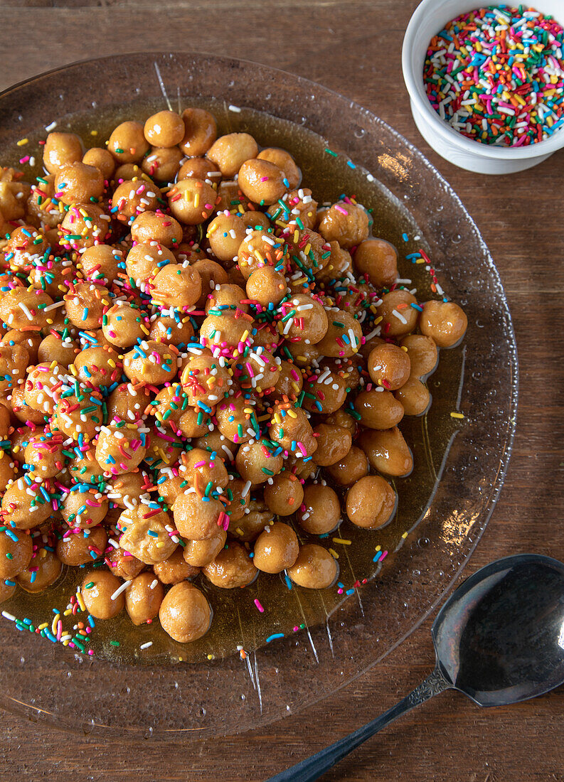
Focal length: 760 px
- how wide would u say the golden dough ball at (141, 536) is
Report lengths in centimeters.
- 2 cm
- I'd like the distance from the camera to the golden dough ball at (141, 536).
(A) 51 cm (B) 25 cm (C) 12 cm
- (B)
